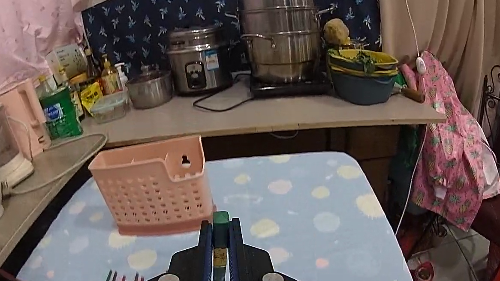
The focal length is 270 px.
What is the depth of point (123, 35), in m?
1.162
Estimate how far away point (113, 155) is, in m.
0.442
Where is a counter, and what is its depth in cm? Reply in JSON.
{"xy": [242, 119], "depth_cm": 74.6}
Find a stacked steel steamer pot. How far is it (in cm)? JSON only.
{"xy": [280, 34], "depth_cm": 73.9}
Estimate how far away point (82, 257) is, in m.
0.417
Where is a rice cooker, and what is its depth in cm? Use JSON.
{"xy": [198, 61], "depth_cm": 91.3}
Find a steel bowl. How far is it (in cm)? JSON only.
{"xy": [150, 88], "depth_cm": 94.1}
